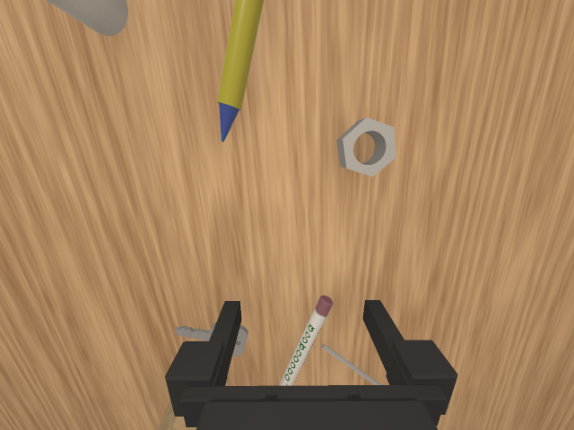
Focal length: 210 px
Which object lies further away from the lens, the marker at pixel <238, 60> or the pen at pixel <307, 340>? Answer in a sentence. In terms of distance to the camera, between the marker at pixel <238, 60> and the pen at pixel <307, 340> the larger belongs to the pen.
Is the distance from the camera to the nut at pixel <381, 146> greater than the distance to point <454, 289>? No.
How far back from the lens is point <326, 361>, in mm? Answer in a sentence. The estimated depth of point <326, 361> from the camera is 169 millimeters.
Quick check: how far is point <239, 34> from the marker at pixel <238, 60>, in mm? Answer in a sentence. The distance of point <239, 34> from the marker at pixel <238, 60> is about 10 millimeters.
